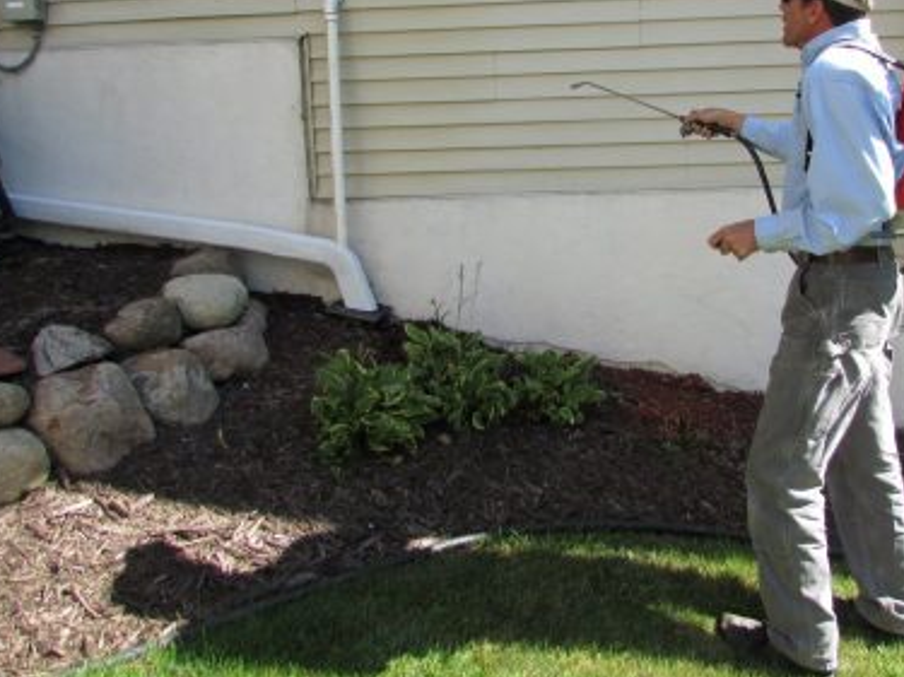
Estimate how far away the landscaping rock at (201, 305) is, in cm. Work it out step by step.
Edges: (162, 295), (248, 289)
Actual span ~ 38.3 cm
Apparent span = sqrt((248 - 162)**2 + (295 - 289)**2) = 86 px
Focal length ~ 1020 px
Depth = focal length * actual span / apparent span = 1020 * 38.3 / 86 = 454.3 cm
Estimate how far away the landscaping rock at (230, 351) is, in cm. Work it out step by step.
Edges: (192, 353), (263, 334)
Actual span ~ 31.6 cm
Apparent span = sqrt((263 - 192)**2 + (353 - 334)**2) = 73 px
Depth = focal length * actual span / apparent span = 1020 * 31.6 / 73 = 441.5 cm
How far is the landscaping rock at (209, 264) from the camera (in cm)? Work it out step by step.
Edges: (170, 269), (240, 269)
Actual span ~ 34.0 cm
Apparent span = 240 - 170 = 70 px
Depth = focal length * actual span / apparent span = 1020 * 34.0 / 70 = 495.4 cm
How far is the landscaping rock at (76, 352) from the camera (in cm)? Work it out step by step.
Edges: (34, 368), (112, 346)
Actual span ~ 31.9 cm
Apparent span = sqrt((112 - 34)**2 + (368 - 346)**2) = 81 px
Depth = focal length * actual span / apparent span = 1020 * 31.9 / 81 = 401.7 cm
